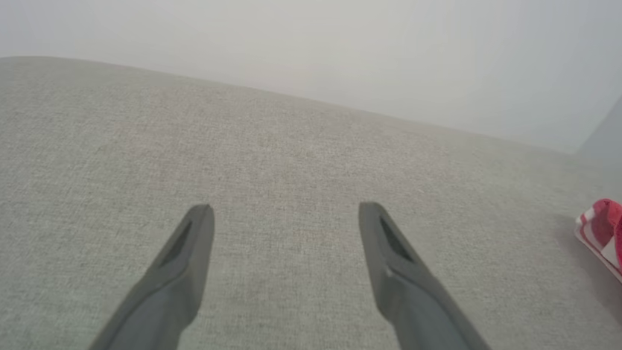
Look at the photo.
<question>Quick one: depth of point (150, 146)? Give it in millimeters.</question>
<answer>around 283 millimeters</answer>
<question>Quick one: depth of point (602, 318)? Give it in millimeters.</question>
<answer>around 243 millimeters</answer>
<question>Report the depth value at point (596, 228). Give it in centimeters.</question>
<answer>around 28.6 centimeters</answer>
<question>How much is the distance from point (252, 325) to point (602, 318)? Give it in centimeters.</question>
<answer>around 22.8 centimeters</answer>
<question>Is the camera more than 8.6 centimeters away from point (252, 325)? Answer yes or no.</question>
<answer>yes</answer>
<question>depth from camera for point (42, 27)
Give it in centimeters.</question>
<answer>around 52.1 centimeters</answer>
